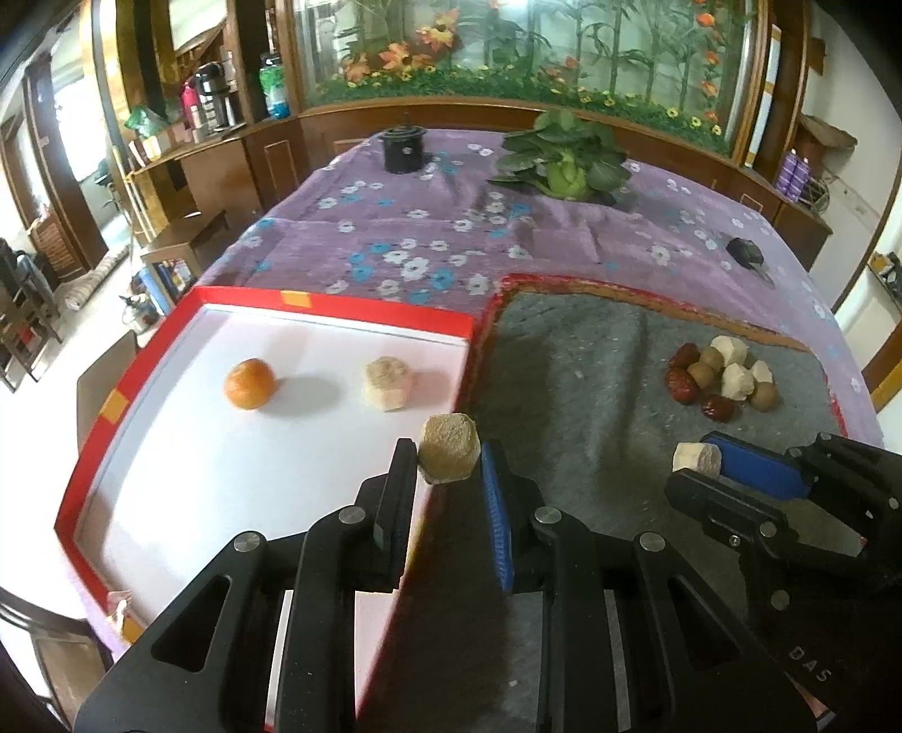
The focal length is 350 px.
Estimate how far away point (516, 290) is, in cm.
26.7
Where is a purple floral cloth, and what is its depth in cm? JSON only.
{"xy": [423, 237], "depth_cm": 32.9}
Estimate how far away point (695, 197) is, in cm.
46.0
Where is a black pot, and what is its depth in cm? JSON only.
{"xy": [402, 150], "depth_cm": 41.7}
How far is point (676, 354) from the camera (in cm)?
21.8
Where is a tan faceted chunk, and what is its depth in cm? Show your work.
Location: (450, 455)
Edges: (445, 414), (452, 482)
Size in pixels = sqrt((452 - 445)**2 + (482 - 414)**2) = 68 px
Actual size ~ 2.5 cm
Depth = focal length * actual size / size in pixels = 350 * 2.5 / 68 = 12.9 cm
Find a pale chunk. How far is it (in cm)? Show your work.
Location: (387, 384)
Edges: (388, 356), (388, 411)
Size in pixels = 411 - 356 = 55 px
Actual size ~ 3.2 cm
Depth = focal length * actual size / size in pixels = 350 * 3.2 / 55 = 20.4 cm
